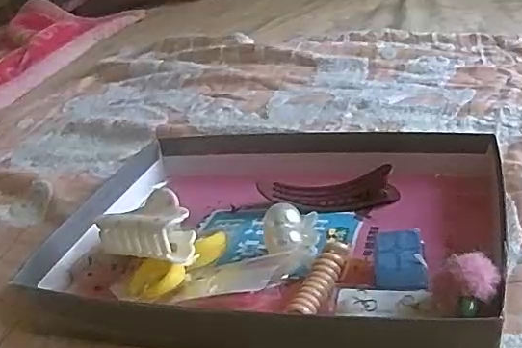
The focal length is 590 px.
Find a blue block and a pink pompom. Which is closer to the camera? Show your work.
Blue block: pixel (402, 254), depth ≈ 34.7 cm
Pink pompom: pixel (472, 276), depth ≈ 29.4 cm
Compare the depths: 29.4 < 34.7
Closer: pink pompom
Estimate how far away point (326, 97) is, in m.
0.652
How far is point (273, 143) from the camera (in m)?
0.504
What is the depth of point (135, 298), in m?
0.353
